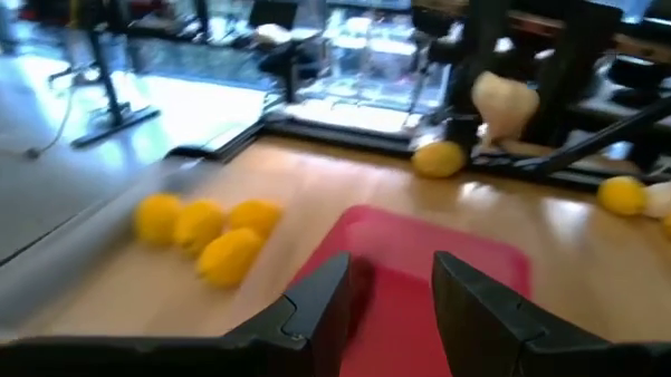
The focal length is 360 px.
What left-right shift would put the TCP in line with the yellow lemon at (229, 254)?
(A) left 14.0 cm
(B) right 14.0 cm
A
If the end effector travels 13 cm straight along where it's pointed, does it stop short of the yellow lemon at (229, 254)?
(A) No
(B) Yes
B
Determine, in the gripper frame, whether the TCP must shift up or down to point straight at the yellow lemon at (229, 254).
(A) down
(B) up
A
